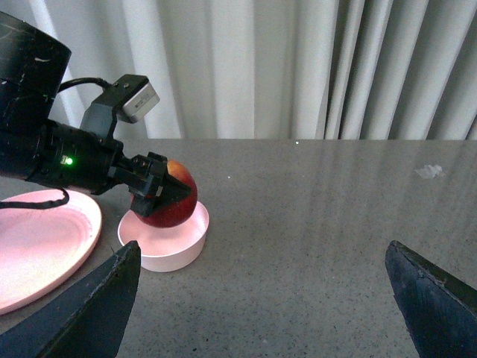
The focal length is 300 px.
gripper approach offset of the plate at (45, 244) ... 24 centimetres
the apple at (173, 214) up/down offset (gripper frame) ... 14 centimetres down
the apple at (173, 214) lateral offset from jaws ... 9 centimetres to the left
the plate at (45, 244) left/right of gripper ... left
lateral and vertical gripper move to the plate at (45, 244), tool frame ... 28 centimetres to the left, 22 centimetres down
